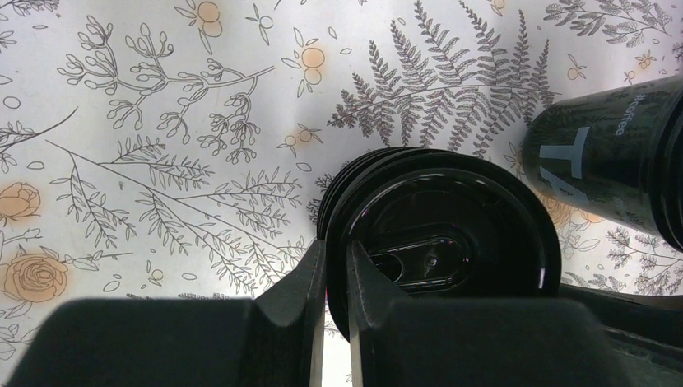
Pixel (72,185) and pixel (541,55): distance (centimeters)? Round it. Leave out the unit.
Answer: 29
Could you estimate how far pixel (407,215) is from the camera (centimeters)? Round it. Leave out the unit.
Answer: 15
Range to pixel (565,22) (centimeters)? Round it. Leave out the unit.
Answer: 23
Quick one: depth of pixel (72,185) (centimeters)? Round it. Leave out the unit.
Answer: 18
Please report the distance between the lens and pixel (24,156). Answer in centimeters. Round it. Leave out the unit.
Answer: 17
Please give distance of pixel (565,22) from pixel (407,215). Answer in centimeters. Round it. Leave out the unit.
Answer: 19
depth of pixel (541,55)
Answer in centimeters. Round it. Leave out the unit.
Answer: 23
